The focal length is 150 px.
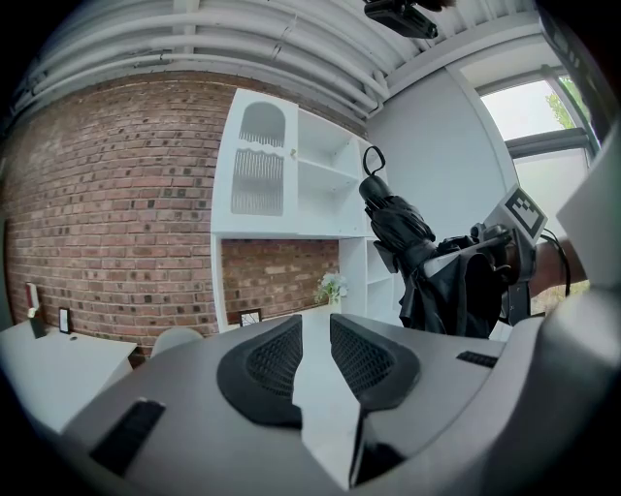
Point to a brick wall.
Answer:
[116, 204]

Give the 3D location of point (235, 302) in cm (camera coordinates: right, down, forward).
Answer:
(-40.2, 30.2, 68.3)

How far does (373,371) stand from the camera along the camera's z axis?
0.063 m

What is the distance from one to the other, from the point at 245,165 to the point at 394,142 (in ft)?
4.490

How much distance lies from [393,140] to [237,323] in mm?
1850

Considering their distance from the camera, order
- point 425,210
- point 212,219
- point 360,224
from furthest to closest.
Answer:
point 425,210 > point 360,224 > point 212,219

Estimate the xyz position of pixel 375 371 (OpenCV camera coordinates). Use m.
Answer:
(0.034, 0.069, 0.061)

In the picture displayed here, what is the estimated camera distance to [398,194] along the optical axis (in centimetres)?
112.2

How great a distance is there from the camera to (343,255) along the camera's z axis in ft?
2.941

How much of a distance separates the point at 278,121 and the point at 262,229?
0.473 meters

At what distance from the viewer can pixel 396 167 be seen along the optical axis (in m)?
1.114

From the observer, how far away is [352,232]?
71.1 cm

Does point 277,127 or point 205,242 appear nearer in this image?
point 277,127

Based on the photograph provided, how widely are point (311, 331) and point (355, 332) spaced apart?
29.41 inches

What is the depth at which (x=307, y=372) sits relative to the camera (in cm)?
42.0

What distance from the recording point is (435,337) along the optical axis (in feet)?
0.185

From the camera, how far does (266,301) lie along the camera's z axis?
0.770 m

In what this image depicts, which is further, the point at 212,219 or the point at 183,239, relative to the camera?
the point at 183,239

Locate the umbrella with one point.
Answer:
[400, 231]
